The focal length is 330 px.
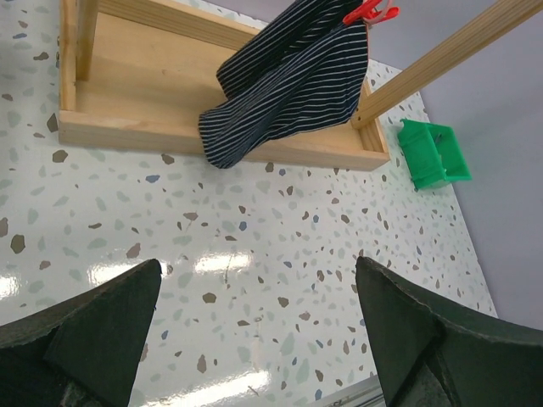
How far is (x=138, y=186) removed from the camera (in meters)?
0.44

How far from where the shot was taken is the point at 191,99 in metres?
0.52

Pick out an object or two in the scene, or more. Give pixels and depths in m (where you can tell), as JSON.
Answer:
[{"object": "underwear", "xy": [288, 84], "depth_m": 0.364}, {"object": "red clip", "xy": [371, 13]}]

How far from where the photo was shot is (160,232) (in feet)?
1.42

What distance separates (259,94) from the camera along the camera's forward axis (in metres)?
0.39

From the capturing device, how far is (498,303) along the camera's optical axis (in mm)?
797

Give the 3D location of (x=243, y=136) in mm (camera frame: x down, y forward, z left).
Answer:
(-86, 412, 42)

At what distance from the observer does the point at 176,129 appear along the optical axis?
0.43 m

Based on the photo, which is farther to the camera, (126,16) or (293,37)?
(126,16)

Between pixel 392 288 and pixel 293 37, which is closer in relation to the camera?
pixel 392 288

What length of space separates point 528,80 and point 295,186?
61.3 cm

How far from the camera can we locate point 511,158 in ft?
2.54

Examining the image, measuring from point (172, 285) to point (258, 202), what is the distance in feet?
0.61

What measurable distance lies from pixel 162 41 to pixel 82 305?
53.7 cm

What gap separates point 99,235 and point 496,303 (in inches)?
34.56

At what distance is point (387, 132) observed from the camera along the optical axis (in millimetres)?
796

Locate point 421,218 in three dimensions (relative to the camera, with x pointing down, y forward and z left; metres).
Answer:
(0.028, 0.753, -0.330)
